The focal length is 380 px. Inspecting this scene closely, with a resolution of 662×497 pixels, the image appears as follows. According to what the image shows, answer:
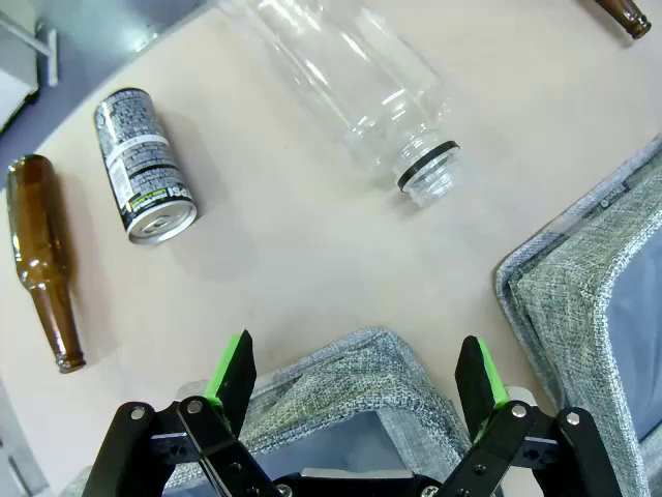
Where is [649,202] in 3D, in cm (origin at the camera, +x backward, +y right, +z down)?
(-13.3, 15.3, -2.5)

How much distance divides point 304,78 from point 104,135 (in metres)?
0.153

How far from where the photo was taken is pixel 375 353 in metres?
0.222

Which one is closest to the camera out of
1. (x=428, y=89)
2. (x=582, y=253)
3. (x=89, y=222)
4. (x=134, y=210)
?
(x=582, y=253)

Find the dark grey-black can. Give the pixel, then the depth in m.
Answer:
(146,167), 0.220 m

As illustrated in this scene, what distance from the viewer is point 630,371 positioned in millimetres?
199

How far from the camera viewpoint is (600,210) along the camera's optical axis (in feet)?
0.703

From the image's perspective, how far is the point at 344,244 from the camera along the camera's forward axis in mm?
245

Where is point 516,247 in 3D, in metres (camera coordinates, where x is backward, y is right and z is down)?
(-0.228, 0.123, -0.004)

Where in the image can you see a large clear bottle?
[357,87]

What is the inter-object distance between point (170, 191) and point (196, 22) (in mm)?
181

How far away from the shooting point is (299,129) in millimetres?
255

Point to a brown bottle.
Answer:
(44, 260)

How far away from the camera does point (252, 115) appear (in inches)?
10.32

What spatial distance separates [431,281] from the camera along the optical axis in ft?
0.769

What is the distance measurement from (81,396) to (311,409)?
262 mm

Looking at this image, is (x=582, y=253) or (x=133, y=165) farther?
(x=133, y=165)

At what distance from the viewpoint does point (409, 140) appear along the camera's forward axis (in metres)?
0.241

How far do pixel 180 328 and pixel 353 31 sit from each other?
10.27 inches

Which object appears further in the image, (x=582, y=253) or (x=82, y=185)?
(x=82, y=185)
